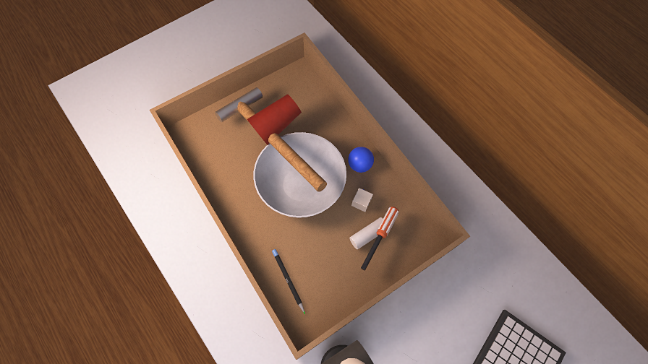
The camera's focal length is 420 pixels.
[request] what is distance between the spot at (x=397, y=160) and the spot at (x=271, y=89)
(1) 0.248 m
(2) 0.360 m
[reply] 2
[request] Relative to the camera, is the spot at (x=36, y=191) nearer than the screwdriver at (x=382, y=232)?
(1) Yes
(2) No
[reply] 2
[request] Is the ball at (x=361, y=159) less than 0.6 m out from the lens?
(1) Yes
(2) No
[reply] 2
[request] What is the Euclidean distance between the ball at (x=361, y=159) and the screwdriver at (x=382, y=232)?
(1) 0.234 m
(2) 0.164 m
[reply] 2
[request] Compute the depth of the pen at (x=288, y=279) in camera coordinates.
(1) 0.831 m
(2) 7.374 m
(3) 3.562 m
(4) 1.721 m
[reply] 1
